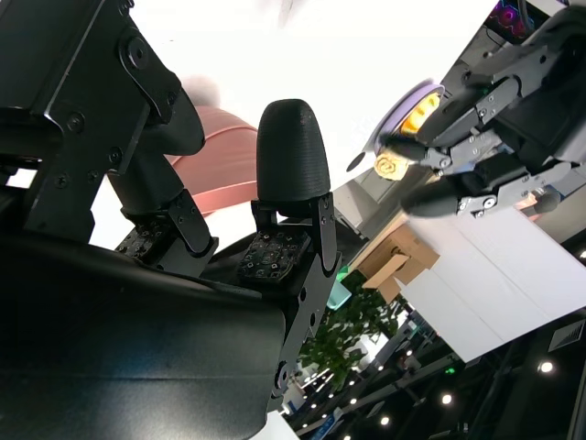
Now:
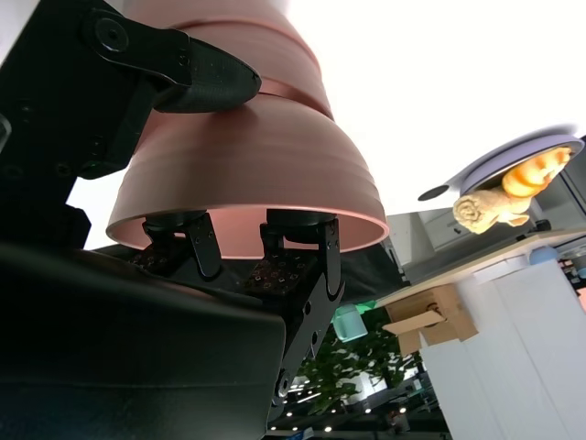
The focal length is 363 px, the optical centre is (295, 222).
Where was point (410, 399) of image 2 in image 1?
[412, 340]
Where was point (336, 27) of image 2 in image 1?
[255, 92]
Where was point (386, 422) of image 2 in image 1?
[400, 369]
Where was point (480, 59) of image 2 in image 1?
[349, 67]
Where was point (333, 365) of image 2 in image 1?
[334, 340]
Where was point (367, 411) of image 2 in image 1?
[380, 368]
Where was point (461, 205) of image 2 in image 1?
[379, 163]
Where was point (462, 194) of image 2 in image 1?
[377, 154]
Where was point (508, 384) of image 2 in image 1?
[479, 286]
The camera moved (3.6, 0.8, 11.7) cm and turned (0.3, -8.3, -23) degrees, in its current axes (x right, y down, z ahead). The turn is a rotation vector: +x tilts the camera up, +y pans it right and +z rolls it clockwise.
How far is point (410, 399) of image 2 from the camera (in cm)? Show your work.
In image 1: (412, 340)
Lens distortion: small
With the camera's turn undone = (412, 340) rotated by (-0.3, 8.3, 23) degrees = (412, 397)
Parallax in x = 412 − 410 = 2 px, too small to triangulate
Depth ≈ 427.6 cm
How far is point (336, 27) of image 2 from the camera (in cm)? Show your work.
In image 1: (255, 92)
Lens distortion: small
With the camera's turn undone = (255, 92) rotated by (-0.3, 8.3, 23) degrees = (360, 99)
Parallax in y = 99 − 27 = 72 px
Pixels from centre = 99 − 222 = -123 px
Depth = (focal length × move down − pixels from centre × move ahead) ÷ parallax = (363 × 0.8 − (-123) × 11.7) ÷ 72 = (290.4 − (-1439.1)) ÷ 72 = 1729.5 ÷ 72 = 24.0 cm
